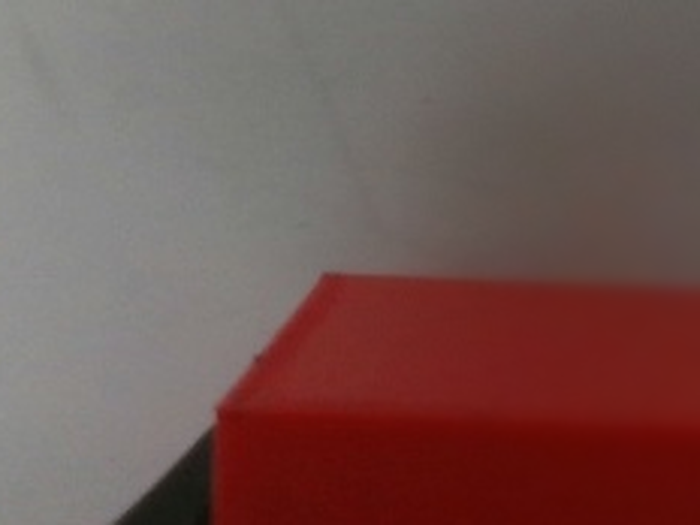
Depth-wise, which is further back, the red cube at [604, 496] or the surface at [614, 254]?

the surface at [614, 254]

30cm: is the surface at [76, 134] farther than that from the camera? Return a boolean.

false

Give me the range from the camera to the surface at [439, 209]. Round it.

15cm

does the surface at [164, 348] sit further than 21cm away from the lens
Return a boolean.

false

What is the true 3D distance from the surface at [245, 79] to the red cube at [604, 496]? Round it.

8cm

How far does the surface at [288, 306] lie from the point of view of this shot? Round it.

15cm

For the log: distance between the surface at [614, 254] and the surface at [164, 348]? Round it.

5cm

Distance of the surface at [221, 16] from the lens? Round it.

15cm

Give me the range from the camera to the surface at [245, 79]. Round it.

15cm

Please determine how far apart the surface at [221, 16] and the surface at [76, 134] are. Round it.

2cm

